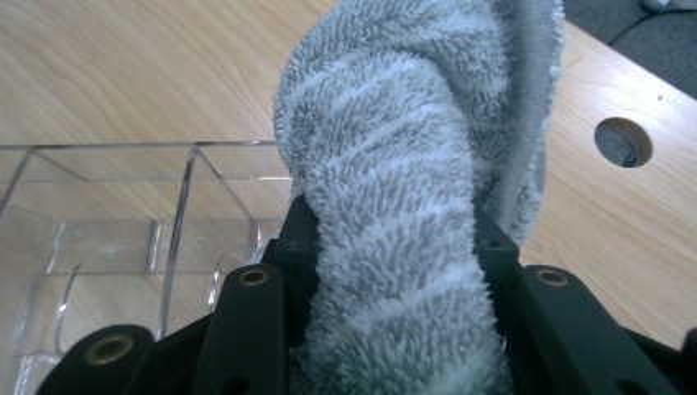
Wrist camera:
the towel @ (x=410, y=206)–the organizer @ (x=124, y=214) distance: 29 centimeters.
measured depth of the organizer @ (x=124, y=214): 29 centimeters.
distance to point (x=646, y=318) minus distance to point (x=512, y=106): 17 centimeters.
